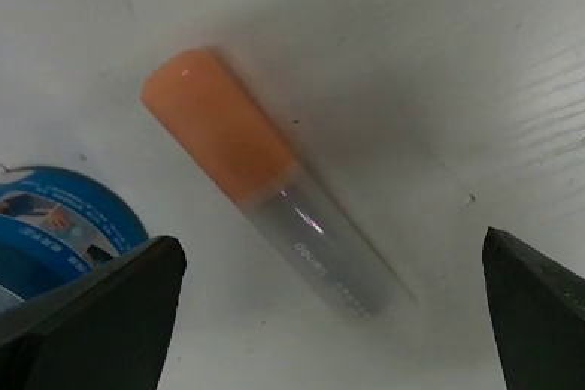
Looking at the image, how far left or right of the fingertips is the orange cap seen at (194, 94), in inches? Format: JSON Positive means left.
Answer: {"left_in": 1.5}
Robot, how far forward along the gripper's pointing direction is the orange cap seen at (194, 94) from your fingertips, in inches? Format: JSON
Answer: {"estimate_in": 1.6}
